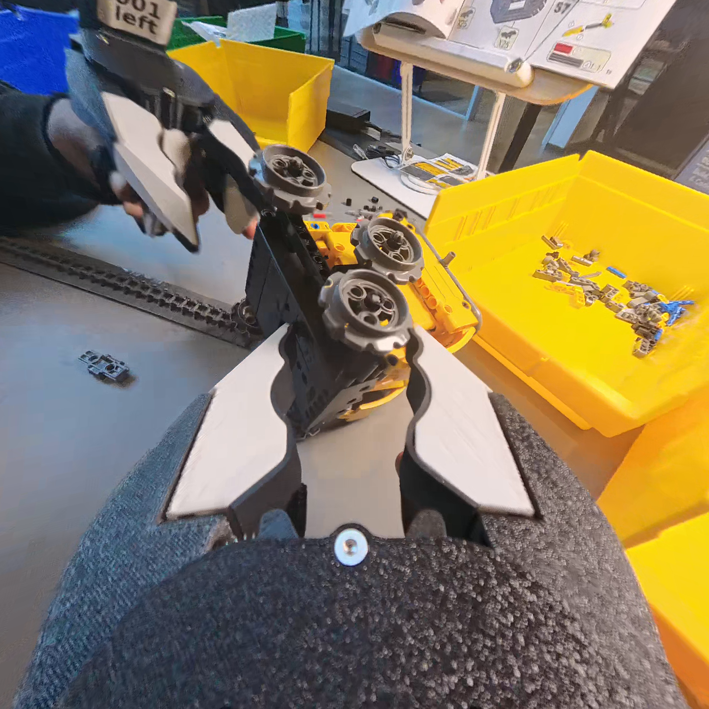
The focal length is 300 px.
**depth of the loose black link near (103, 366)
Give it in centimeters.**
21.7 cm.

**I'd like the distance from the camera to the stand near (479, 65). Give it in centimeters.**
31.8 cm.

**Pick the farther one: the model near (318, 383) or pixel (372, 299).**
The model near (318, 383).

